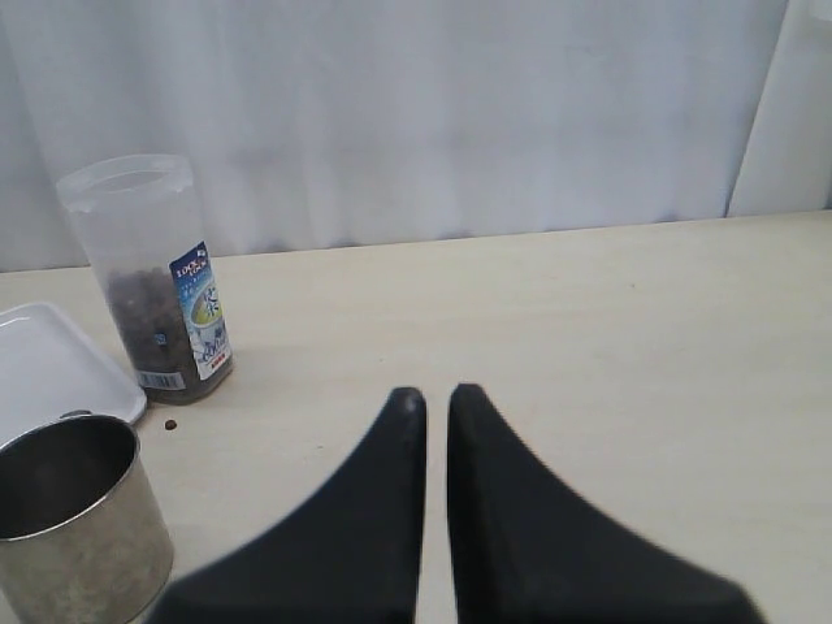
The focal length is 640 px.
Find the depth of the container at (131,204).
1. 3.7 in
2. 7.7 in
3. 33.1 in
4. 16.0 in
4. 16.0 in

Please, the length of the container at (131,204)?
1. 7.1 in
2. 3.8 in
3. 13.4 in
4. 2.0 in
1. 7.1 in

